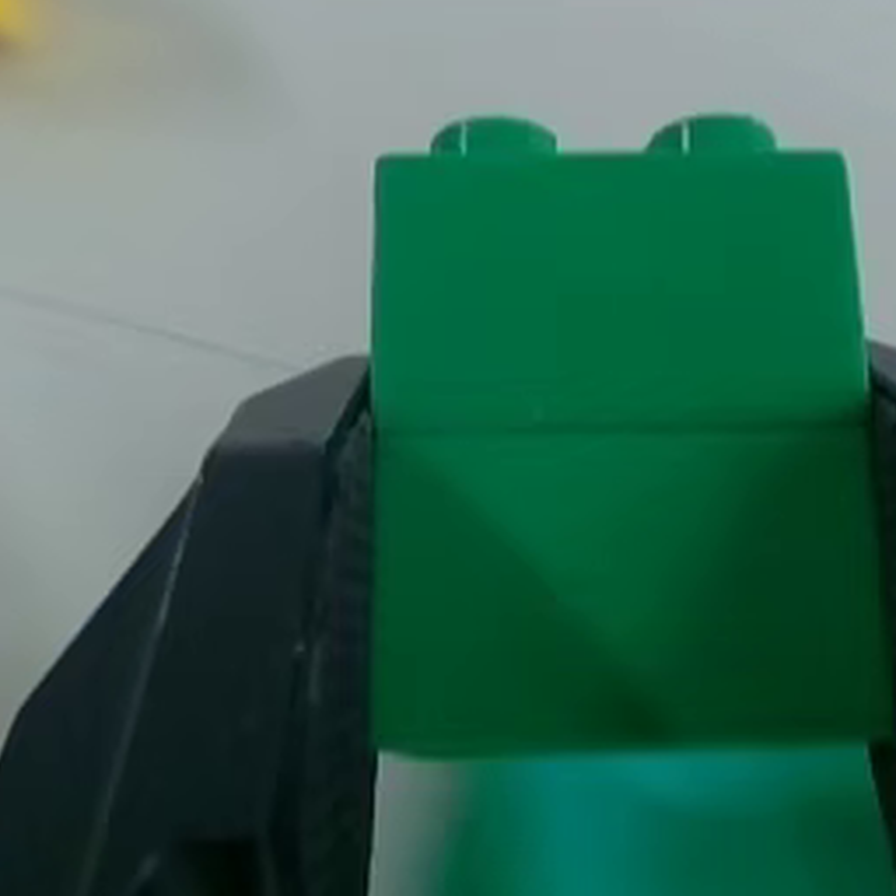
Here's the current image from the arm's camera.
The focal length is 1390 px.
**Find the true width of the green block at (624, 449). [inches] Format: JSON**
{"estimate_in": 1.2}

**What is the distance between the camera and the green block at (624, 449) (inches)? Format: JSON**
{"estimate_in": 3.4}

